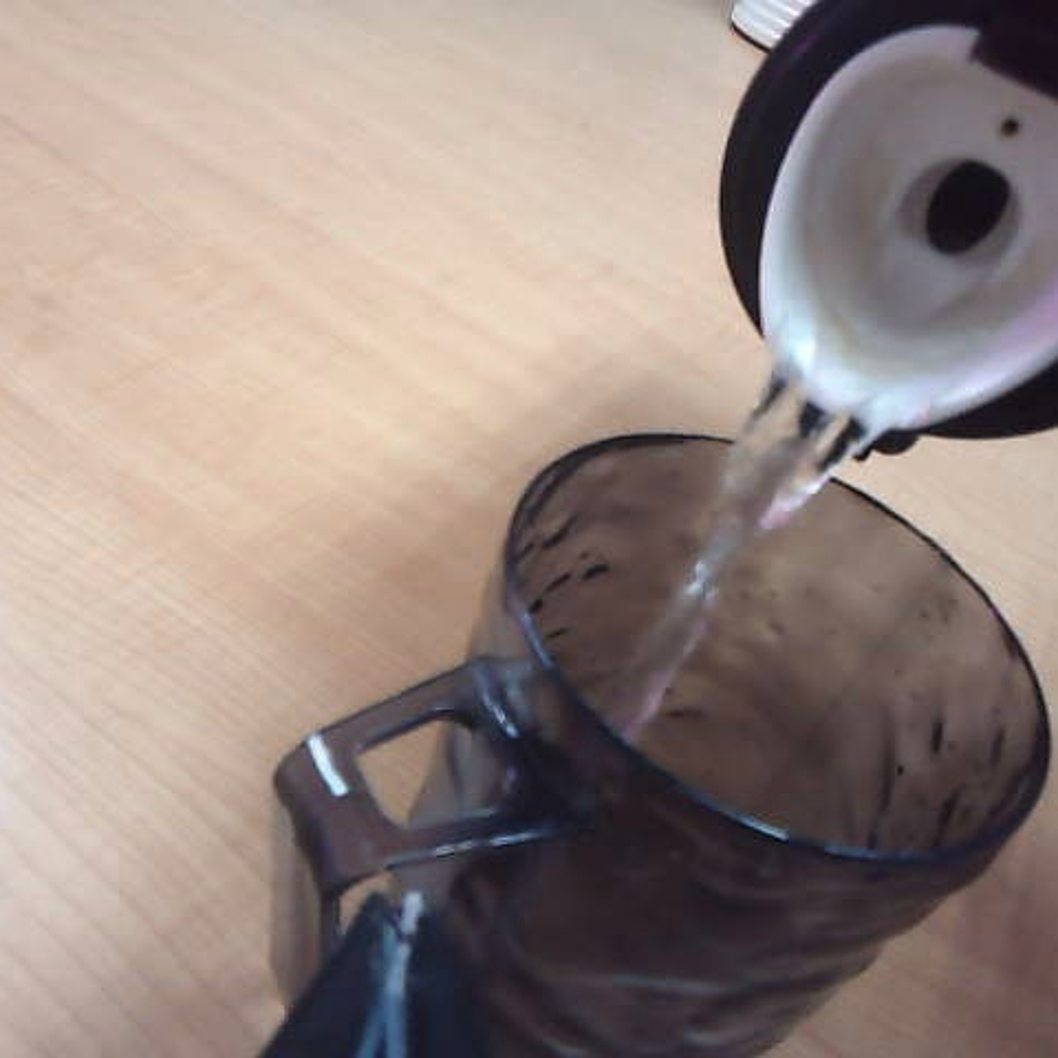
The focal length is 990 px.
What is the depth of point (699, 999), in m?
0.129
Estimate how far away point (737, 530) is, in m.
0.169
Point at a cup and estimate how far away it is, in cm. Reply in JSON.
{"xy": [671, 891], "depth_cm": 11.6}
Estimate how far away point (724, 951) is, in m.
0.121
